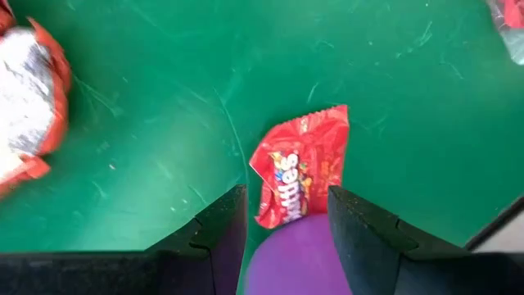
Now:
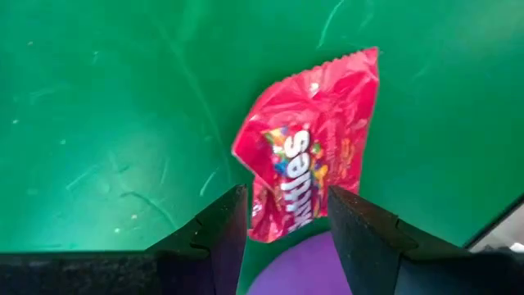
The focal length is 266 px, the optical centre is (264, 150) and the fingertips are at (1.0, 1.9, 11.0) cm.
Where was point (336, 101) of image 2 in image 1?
[317, 137]
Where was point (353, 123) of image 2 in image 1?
[330, 151]
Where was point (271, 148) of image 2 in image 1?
[273, 164]
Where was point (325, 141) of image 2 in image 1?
[309, 162]
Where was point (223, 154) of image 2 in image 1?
[245, 165]
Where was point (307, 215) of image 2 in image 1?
[297, 212]
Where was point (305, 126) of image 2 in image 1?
[295, 151]
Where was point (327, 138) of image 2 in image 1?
[310, 160]
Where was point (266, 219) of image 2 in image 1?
[269, 210]
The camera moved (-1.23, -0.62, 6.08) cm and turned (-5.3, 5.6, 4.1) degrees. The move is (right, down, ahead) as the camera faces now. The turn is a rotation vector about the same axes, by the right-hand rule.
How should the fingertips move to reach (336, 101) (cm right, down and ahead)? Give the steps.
In image 1: (317, 137)
Lens distortion: small
With the camera's turn undone = (317, 137) rotated by (5.3, -5.6, -4.1) degrees = (289, 110)
Parallax in x = 289 − 336 = -47 px
Pixels from centre = 289 − 264 = 25 px
Depth = (focal length × move right − pixels from centre × move ahead) ÷ parallax = (266 × (-1.23) − 25 × 6.08) ÷ (-47) = (-327.18 − 152) ÷ (-47) = -479.18 ÷ (-47) = 10.2 cm
Right of the camera = (x − centre x) × depth ÷ focal length = (336 − 264) × 10.2 ÷ 266 = 2.8 cm
Down from the camera = (y − centre y) × depth ÷ focal length = (101 − 150) × 10.2 ÷ 266 = -1.9 cm
From the fingertips = (right, down, depth) − fingertips = (2.8, -1.9, 10.2) − (1.0, 1.9, 11.0) = (1.8, -3.8, -0.8) cm
Is that point where the fingertips would close? no
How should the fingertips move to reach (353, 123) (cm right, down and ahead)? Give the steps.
In image 1: (330, 151)
Lens distortion: small
With the camera's turn undone = (330, 151) rotated by (5.3, -5.6, -4.1) degrees = (302, 123)
Parallax in x = 302 − 353 = -51 px
Pixels from centre = 302 − 264 = 38 px
Depth = (focal length × move right − pixels from centre × move ahead) ÷ parallax = (266 × (-1.23) − 38 × 6.08) ÷ (-51) = (-327.18 − 231.04) ÷ (-51) = -558.22 ÷ (-51) = 10.9 cm
Right of the camera = (x − centre x) × depth ÷ focal length = (353 − 264) × 10.9 ÷ 266 = 3.6 cm
Down from the camera = (y − centre y) × depth ÷ focal length = (123 − 150) × 10.9 ÷ 266 = -1.1 cm
From the fingertips = (right, down, depth) − fingertips = (3.6, -1.1, 10.9) − (1.0, 1.9, 11.0) = (2.6, -3.0, -0.1) cm
Is that point where the fingertips would close? no
